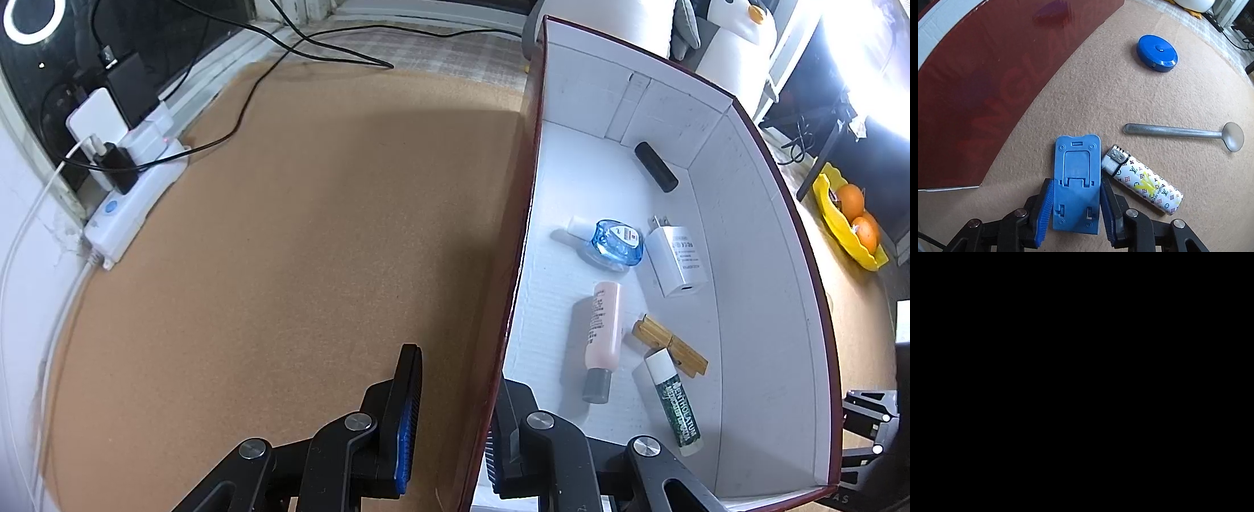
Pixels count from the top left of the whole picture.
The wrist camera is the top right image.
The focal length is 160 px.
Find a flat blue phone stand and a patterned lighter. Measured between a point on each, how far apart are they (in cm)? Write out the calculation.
Flat blue phone stand: at (1076, 176), depth ≈ 11.4 cm
Patterned lighter: at (1145, 183), depth ≈ 11.4 cm
Offset in the image plane ≈ 5.4 cm
Depth offset = 11.4 - 11.4 = 0.0 cm
Distance = sqrt(offset in the image plane^2 + depth offset^2) = sqrt(5.4^2 + 0.0^2) = 5.4 cm
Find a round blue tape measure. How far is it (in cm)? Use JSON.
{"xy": [1157, 52], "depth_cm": 13.5}
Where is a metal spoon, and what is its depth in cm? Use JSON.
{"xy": [1183, 134], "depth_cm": 12.8}
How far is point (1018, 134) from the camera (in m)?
0.136
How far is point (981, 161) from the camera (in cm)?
11.3
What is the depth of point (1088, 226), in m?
0.104
